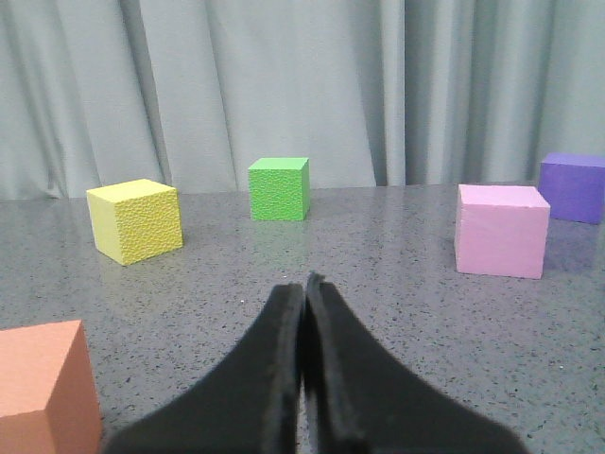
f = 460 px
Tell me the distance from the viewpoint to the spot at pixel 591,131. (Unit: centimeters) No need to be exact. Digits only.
66
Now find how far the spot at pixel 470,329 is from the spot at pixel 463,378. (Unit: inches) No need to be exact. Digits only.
2
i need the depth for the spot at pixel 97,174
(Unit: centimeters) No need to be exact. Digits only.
65
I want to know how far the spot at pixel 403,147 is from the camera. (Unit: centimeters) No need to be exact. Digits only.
65
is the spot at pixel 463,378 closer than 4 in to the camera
No.
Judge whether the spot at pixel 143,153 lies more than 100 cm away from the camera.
No.
